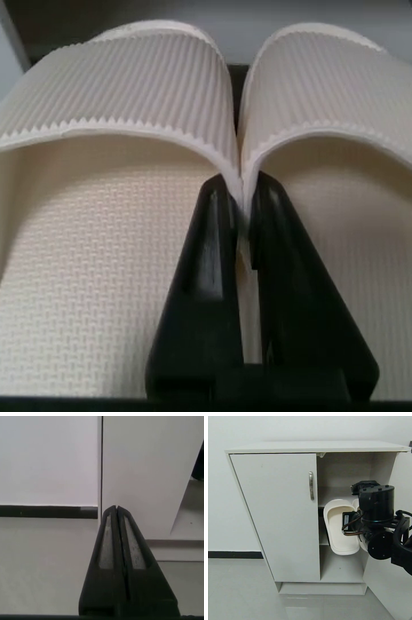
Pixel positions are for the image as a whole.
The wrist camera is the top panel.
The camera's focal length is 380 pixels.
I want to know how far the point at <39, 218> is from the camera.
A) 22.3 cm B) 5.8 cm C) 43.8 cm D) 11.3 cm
A)
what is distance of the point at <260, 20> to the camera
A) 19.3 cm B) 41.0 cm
B)
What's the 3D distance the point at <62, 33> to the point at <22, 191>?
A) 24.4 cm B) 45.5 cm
A)
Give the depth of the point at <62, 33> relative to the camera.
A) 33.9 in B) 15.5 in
B)
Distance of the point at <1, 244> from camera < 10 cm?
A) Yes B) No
B)
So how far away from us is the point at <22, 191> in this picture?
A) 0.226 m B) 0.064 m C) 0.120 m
A)
